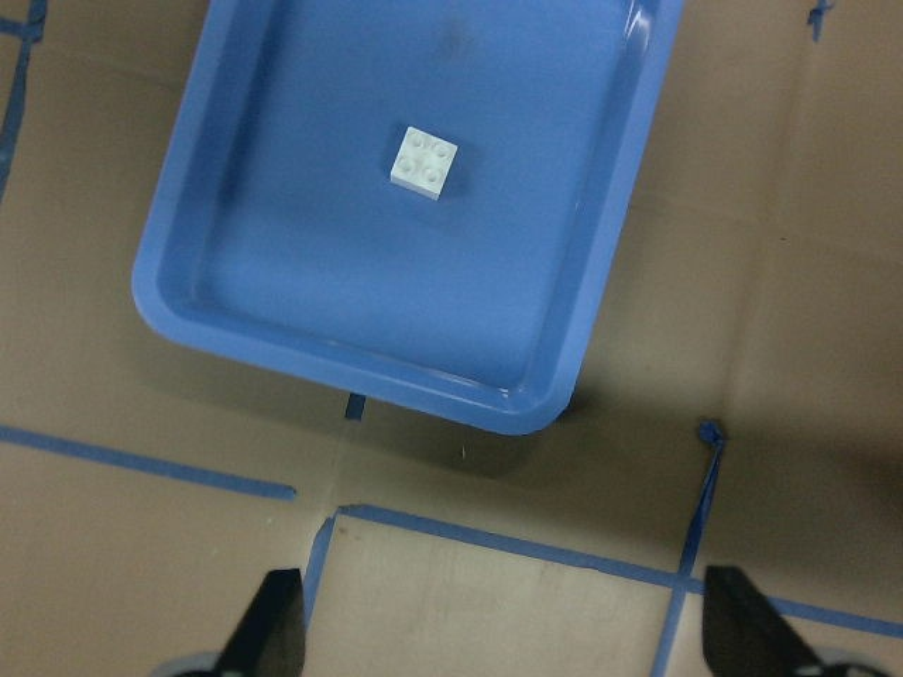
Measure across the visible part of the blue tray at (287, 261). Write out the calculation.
Real span ~ 26.6 cm
Opposite edges: (183, 103), (620, 225)
Span in pixels = sqrt((620 - 183)**2 + (225 - 103)**2) = 454 px
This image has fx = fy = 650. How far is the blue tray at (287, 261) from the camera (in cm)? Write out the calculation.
Distance from the camera = focal length * real span / span in pixels = 650 * 26.6 / 454 = 38.1 cm
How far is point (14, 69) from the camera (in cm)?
39.1
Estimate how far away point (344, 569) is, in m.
0.421
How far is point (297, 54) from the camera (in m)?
0.405
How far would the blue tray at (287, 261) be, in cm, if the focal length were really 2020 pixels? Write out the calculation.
Distance from the camera = focal length * real span / span in pixels = 2020 * 26.6 / 454 = 118.4 cm
